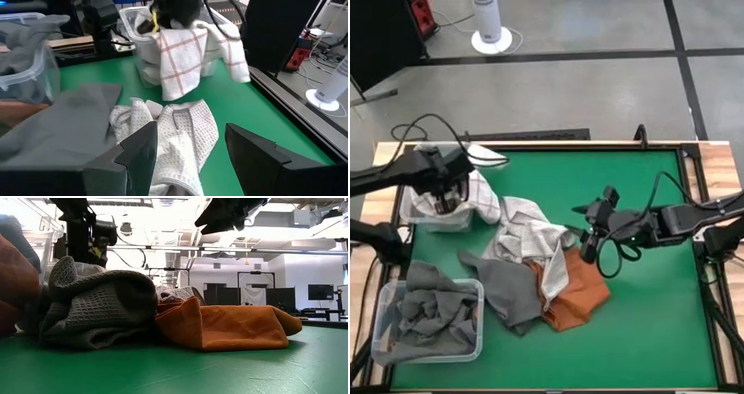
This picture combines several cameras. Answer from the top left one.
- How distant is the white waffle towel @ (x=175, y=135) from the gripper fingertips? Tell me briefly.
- roughly 20.5 cm
